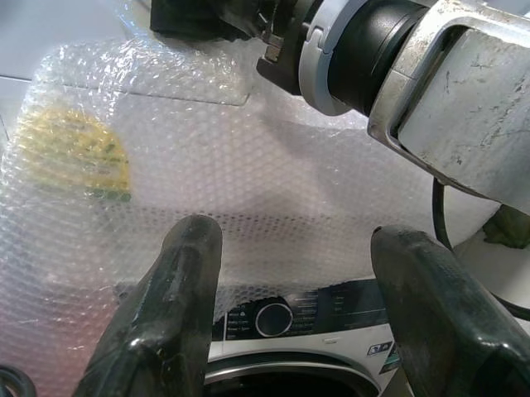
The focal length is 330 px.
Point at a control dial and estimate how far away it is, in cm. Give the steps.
Pixel: (275, 314)
Opposite edges: (255, 319), (292, 319)
Apparent size = 292 − 255 = 37 px
True size ≈ 4.9 cm
Depth = focal length × true size ÷ apparent size = 330 × 4.9 ÷ 37 = 43.7 cm
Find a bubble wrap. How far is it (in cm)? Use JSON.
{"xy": [141, 134], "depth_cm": 24.9}
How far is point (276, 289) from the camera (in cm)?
41.2
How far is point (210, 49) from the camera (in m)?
0.233
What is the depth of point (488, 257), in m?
0.558
